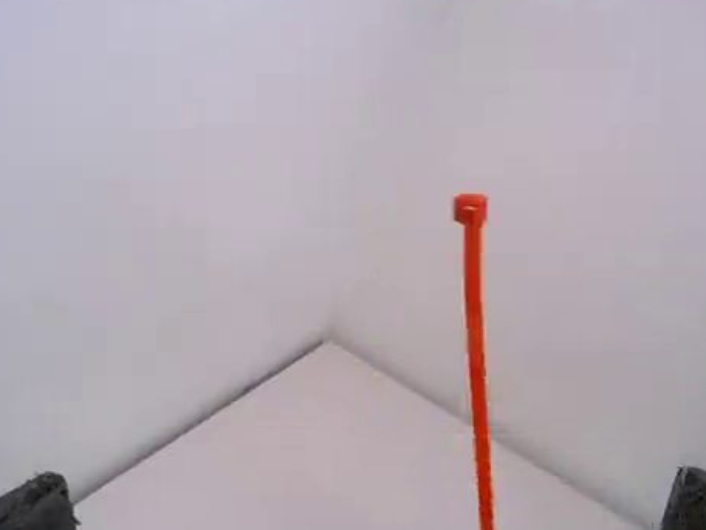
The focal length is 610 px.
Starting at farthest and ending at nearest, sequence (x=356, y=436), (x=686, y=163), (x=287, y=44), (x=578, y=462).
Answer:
(x=578, y=462), (x=356, y=436), (x=686, y=163), (x=287, y=44)

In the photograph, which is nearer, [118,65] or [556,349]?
[118,65]

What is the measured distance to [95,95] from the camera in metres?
0.445

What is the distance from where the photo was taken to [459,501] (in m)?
0.832

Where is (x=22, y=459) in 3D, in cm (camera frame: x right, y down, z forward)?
(-30.0, 17.7, 54.7)

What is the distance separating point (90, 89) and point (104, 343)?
0.246 m

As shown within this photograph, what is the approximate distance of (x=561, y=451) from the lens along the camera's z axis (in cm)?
95.6

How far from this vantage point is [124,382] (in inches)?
24.70

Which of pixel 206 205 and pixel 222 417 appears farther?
pixel 222 417

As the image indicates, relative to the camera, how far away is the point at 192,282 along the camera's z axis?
0.656m

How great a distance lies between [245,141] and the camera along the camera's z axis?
627 mm

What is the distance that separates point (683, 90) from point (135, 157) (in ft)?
2.222

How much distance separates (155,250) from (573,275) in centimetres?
60.0

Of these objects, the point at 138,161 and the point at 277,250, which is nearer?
the point at 138,161

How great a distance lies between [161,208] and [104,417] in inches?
9.21

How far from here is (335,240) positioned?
0.936m

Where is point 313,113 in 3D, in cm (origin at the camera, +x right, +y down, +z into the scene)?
(-4.6, -17.7, 71.7)

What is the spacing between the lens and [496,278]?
944mm

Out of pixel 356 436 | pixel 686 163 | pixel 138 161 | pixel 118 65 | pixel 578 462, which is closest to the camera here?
pixel 118 65

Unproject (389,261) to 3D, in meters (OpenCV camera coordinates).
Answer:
(0.062, -0.006, 1.022)

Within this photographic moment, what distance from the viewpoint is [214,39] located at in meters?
0.523

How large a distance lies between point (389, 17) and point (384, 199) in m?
0.309

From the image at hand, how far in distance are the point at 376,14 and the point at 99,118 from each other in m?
0.405
